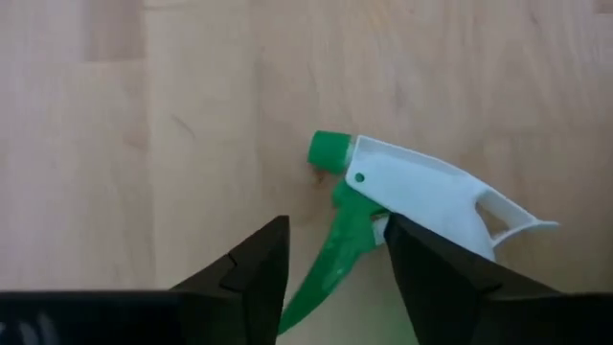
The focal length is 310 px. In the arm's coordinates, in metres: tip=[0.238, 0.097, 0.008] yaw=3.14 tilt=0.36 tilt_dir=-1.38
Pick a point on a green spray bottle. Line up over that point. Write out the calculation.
Green spray bottle: at (413, 207)
Spot straight below the gripper: (337, 226)
Gap right in the picture ≈ 0.025 m
Gap up in the picture ≈ 0.008 m
Picture right, in the arm's axes = (cos(yaw), sin(yaw)) = (cos(3.14), sin(3.14)) = (-1.000, 0.002)
Picture up, in the arm's axes = (-sin(yaw), cos(yaw)) = (-0.002, -1.000)
Move = gap right × picture right + gap up × picture up = 0.025 × (-1.000, 0.002) + 0.008 × (-0.002, -1.000) = (-0.025, -0.008) m
New position = tip + move = (0.238, 0.097) + (-0.025, -0.008) = (0.213, 0.089) m
Distance to move = √((-0.025)² + (-0.008)²) = 0.026 m
Lined up to begin with (within 0.02 m)? 0.026 ≥ 0.02, so no
